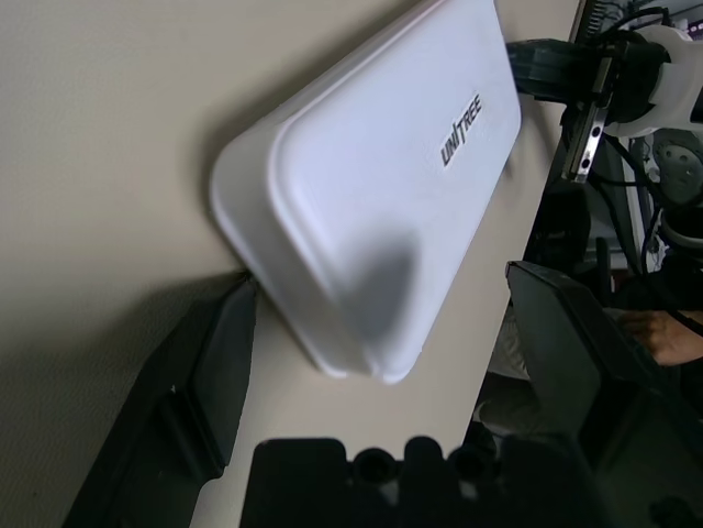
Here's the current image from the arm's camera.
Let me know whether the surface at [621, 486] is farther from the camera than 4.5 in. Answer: nope
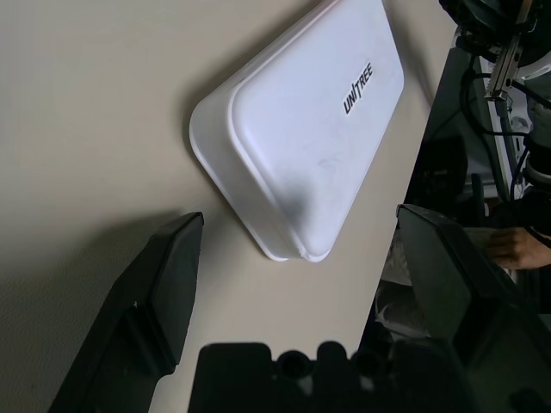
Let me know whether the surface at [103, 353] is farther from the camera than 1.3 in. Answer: yep
